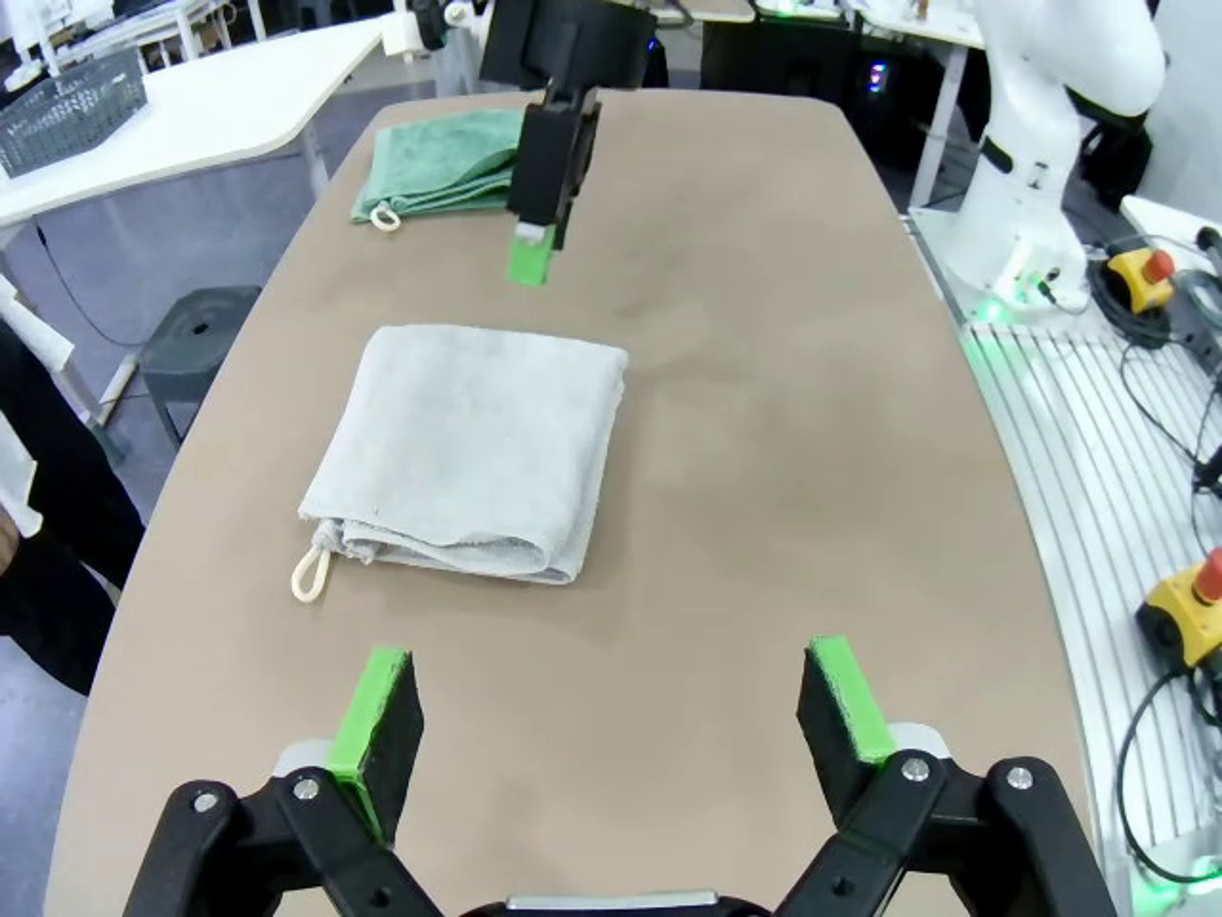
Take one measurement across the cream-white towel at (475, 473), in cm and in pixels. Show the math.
Physical span ~ 17.4 cm
Edge pixels: (325, 457), (600, 487)
Span in pixels = sqrt((600 - 325)**2 + (487 - 457)**2) = 277 px
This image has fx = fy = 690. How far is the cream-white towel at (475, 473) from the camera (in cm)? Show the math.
Distance = focal length * physical span / span in pixels = 690 * 17.4 / 277 = 43.3 cm
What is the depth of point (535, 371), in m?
0.457
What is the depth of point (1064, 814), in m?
0.076
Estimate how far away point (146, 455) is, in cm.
159.6
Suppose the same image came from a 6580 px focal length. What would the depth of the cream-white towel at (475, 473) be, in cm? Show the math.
Distance = focal length * physical span / span in pixels = 6580 * 17.4 / 277 = 413.3 cm
